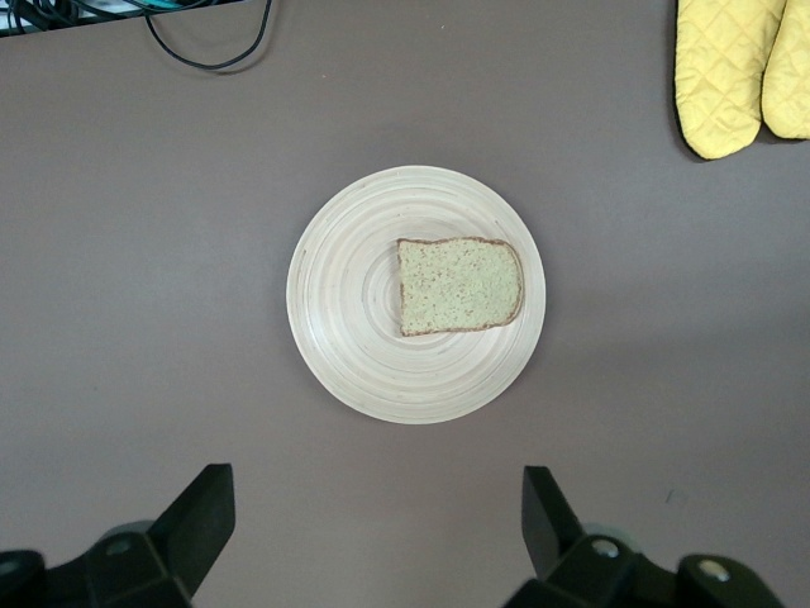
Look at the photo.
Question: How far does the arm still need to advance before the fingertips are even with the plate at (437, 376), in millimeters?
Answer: 428

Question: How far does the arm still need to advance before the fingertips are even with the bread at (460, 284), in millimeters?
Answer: 417

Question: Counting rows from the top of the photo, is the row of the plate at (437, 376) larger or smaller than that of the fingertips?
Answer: Smaller

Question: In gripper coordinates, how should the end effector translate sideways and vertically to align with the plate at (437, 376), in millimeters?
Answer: 44 right and 57 down

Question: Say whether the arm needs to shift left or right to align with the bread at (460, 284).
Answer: right

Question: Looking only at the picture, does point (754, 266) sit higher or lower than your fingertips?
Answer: Higher

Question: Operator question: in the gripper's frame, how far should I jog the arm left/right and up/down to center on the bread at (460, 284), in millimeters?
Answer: 69 right and 55 up

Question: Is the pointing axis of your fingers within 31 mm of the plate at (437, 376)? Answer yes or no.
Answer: No

